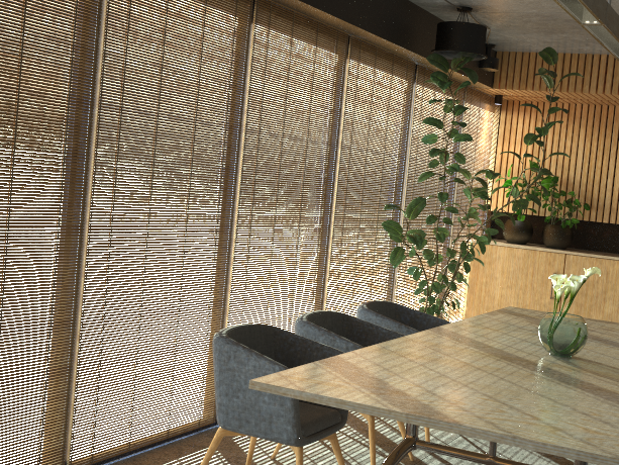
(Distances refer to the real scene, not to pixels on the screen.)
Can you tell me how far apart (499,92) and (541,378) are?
6555 mm

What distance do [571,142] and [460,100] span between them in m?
1.77

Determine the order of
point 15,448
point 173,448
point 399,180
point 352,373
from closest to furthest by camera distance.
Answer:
point 352,373
point 15,448
point 173,448
point 399,180

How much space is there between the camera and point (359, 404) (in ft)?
12.1

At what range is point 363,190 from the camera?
8.11m

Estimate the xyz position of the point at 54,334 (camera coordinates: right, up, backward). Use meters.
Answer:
(-1.38, -0.55, -5.01)

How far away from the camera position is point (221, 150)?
20.2 ft

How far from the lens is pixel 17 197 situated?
4.68m

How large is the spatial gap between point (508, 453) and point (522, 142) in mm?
5688

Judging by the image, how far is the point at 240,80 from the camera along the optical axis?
6.26m

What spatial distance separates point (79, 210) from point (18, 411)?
1113 mm

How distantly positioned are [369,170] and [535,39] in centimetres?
252

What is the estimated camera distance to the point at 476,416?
362 centimetres

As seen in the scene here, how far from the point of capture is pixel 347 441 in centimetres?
637

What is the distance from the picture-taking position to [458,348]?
17.0 feet

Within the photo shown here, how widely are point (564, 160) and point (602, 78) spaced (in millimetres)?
1549

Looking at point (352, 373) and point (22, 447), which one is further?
point (22, 447)

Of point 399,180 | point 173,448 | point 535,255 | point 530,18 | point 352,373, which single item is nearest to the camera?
point 352,373

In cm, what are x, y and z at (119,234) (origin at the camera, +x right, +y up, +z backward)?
(-111, -1, -537)

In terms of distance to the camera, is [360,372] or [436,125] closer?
[360,372]

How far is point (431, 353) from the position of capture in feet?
16.2

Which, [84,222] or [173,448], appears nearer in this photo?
[84,222]

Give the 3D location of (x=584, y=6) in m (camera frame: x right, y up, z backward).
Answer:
(1.46, 1.21, -4.67)
